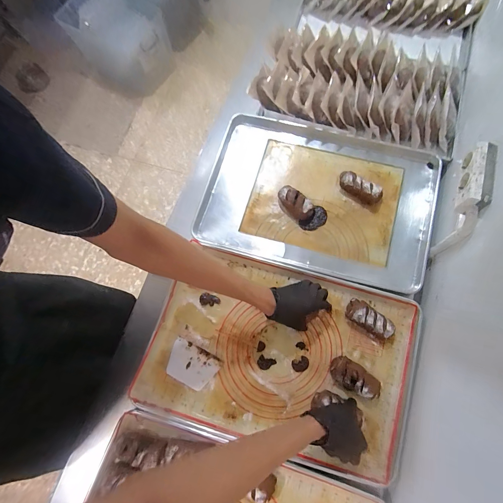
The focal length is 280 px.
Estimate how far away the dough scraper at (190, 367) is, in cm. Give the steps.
Edges: (170, 351), (214, 376)
Real size ≈ 12.0 cm
Size in the image = sqrt((214 - 170)^2 + (376 - 351)^2) = 51 px
Distance = focal length * real size / size in the image = 280 * 12.0 / 51 = 65.9 cm
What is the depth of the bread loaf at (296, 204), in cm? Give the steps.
Edges: (279, 190), (311, 218)
Real size ≈ 11.3 cm
Size in the image = sqrt((311 - 279)^2 + (218 - 190)^2) = 43 px
Distance = focal length * real size / size in the image = 280 * 11.3 / 43 = 73.6 cm
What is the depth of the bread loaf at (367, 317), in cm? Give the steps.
Edges: (347, 305), (394, 335)
Real size ≈ 13.4 cm
Size in the image = sqrt((394 - 347)^2 + (335 - 305)^2) = 56 px
Distance = focal length * real size / size in the image = 280 * 13.4 / 56 = 67.0 cm
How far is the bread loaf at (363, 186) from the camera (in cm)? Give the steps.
Edges: (339, 177), (381, 200)
Real size ≈ 12.9 cm
Size in the image = sqrt((381 - 339)^2 + (200 - 177)^2) = 48 px
Distance = focal length * real size / size in the image = 280 * 12.9 / 48 = 75.2 cm
